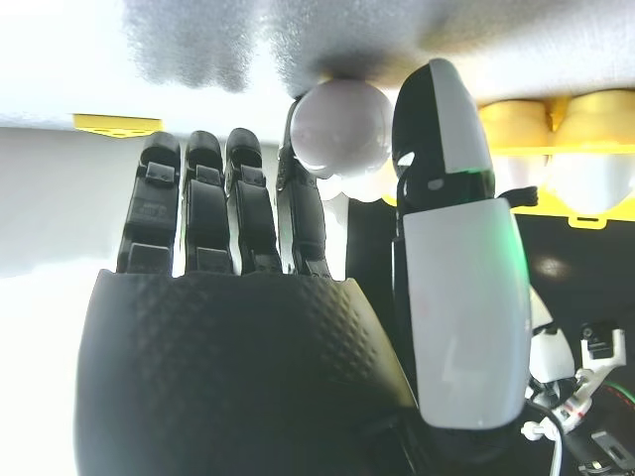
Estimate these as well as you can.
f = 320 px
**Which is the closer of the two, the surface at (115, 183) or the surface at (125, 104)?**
the surface at (125, 104)

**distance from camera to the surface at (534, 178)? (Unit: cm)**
about 16.6 cm

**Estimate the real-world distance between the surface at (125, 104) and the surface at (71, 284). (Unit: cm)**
about 20.8 cm

